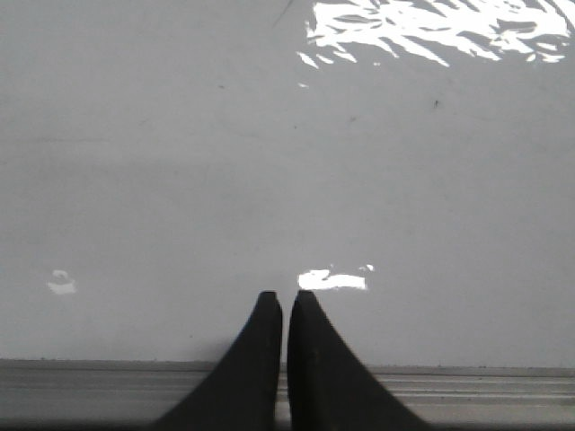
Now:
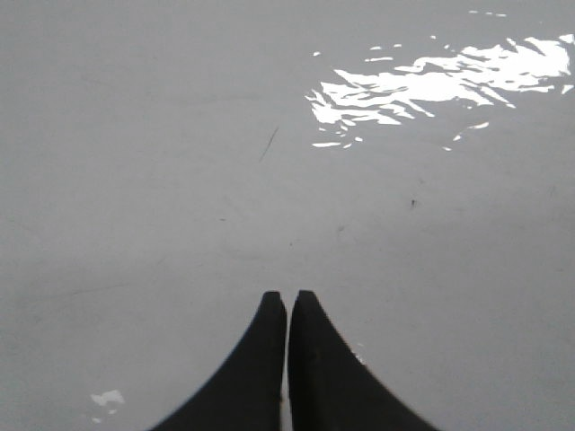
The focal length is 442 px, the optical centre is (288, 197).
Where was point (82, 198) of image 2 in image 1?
[58, 33]
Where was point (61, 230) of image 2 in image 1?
[31, 66]
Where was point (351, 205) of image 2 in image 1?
[369, 94]
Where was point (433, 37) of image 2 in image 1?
out of view
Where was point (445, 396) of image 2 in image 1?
[429, 304]
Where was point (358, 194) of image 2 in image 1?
[379, 84]
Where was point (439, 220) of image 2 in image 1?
[460, 127]
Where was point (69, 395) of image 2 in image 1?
[28, 250]
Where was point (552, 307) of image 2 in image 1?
[555, 234]
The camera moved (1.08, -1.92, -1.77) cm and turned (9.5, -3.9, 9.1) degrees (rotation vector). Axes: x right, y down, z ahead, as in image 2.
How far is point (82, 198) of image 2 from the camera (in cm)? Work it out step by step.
Match in image 1: (58, 33)
Lens distortion: small
Corrected for the turn = (58, 33) rotated by (-9.5, 3.9, -9.1) degrees = (87, 149)
Disparity in y = 149 − 198 = -49 px
Pixels from centre = 149 − 197 = -48 px
Depth = (focal length × move down − pixels from centre × move ahead) ÷ disparity = (442 × (-1.92) − (-48) × (-1.77)) ÷ (-49) = (-848.64 − 84.96) ÷ (-49) = -933.6 ÷ (-49) = 19.1 cm
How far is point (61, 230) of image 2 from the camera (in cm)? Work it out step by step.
Match in image 1: (31, 66)
Lens distortion: small
Corrected for the turn = (31, 66) rotated by (-9.5, 3.9, -9.1) degrees = (65, 182)
Disparity in y = 182 − 230 = -48 px
Pixels from centre = 182 − 197 = -15 px
Depth = (focal length × move down − pixels from centre × move ahead) ÷ disparity = (442 × (-1.92) − (-15) × (-1.77)) ÷ (-48) = (-848.64 − 26.55) ÷ (-48) = -875.19 ÷ (-48) = 18.2 cm
